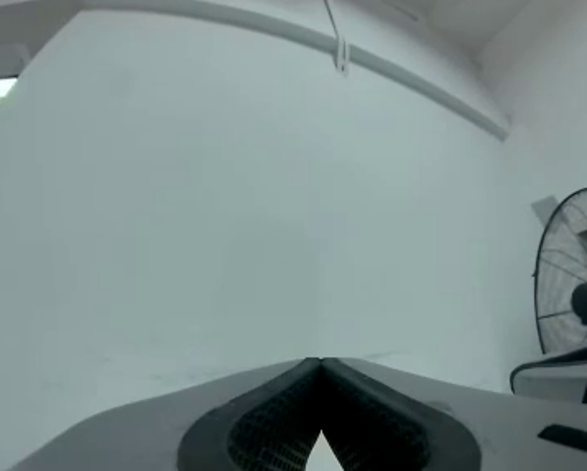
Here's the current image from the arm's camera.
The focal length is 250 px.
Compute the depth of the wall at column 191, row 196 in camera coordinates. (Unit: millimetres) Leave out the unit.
481

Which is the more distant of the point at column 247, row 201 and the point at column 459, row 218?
point at column 459, row 218

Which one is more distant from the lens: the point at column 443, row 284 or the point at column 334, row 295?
point at column 443, row 284

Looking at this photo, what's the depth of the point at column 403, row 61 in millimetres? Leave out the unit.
966

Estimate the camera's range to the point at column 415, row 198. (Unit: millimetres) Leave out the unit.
697

